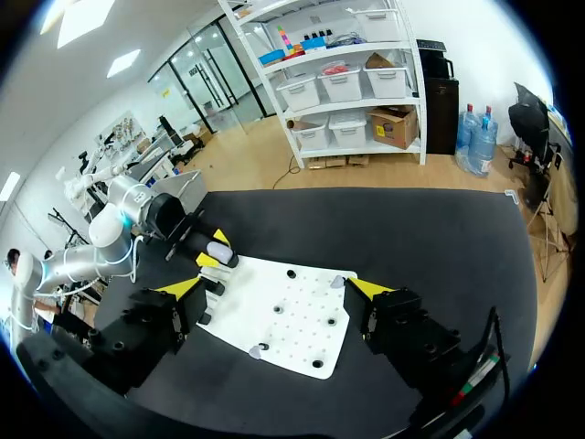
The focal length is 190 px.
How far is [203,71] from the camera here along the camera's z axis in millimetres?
2812

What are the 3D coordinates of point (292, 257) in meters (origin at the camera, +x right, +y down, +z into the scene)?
(0.018, 0.075, 0.323)

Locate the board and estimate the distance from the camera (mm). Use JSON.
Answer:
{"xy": [302, 339], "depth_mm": 217}

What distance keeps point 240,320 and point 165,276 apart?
0.879 ft

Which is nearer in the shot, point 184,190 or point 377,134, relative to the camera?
point 184,190

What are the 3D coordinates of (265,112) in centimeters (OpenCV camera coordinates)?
(-30.1, -193.8, 333.8)

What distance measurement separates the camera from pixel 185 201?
0.515m

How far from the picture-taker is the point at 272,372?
0.199 metres

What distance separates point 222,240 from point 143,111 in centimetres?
471.9

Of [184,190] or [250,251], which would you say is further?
[184,190]

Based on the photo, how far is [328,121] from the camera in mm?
1480

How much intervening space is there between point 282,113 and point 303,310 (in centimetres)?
149.6

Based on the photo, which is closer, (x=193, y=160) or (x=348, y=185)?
(x=348, y=185)

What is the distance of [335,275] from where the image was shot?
0.869 ft

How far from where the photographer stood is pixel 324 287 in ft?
0.850

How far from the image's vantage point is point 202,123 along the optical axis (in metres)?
3.733

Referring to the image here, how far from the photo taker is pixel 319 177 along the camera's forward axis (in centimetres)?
164.2

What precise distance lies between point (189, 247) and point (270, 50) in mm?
1897
